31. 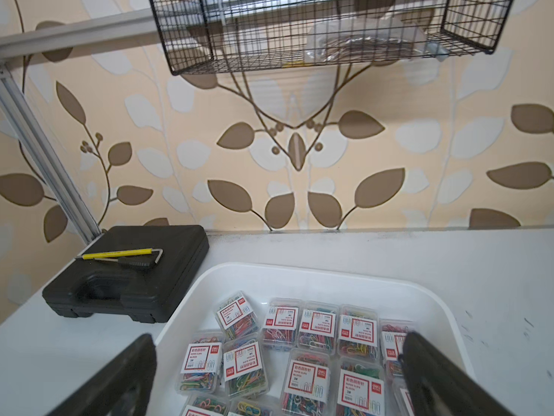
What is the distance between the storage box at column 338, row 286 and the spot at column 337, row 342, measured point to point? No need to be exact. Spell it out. three inches
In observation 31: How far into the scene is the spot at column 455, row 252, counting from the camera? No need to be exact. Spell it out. nineteen inches
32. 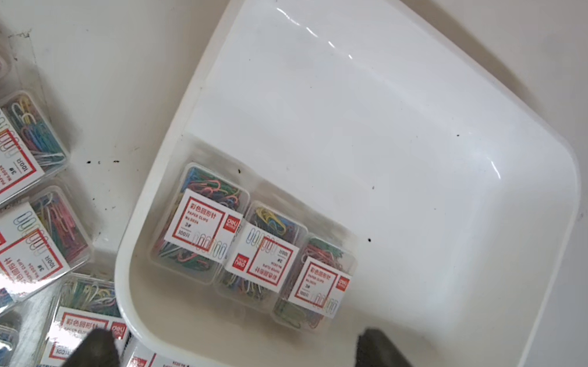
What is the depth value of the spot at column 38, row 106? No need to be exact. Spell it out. nine inches
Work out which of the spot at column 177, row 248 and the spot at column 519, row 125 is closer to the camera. the spot at column 177, row 248
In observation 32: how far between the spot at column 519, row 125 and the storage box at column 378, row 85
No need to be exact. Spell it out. five inches
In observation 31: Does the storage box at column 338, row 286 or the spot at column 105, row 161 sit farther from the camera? the spot at column 105, row 161
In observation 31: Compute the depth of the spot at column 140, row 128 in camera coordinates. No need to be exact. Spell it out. twenty-one inches
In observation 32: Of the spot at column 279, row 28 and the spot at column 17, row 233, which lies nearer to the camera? the spot at column 17, row 233
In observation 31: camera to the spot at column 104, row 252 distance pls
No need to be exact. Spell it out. twenty inches
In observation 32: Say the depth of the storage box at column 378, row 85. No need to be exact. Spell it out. fourteen inches
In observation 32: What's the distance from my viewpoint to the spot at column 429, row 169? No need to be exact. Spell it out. fifteen inches
